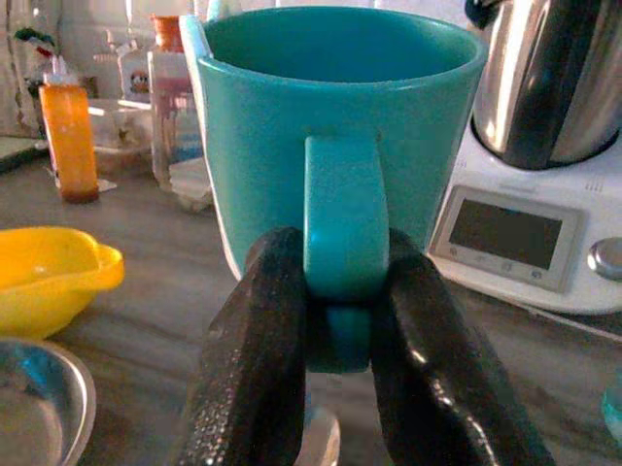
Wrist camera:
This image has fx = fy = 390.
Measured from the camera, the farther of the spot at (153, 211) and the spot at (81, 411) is the spot at (153, 211).
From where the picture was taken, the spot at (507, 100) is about 14.8 inches away.
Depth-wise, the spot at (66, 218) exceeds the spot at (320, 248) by 15.9 inches.
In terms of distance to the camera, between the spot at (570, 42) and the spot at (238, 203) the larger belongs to the spot at (570, 42).
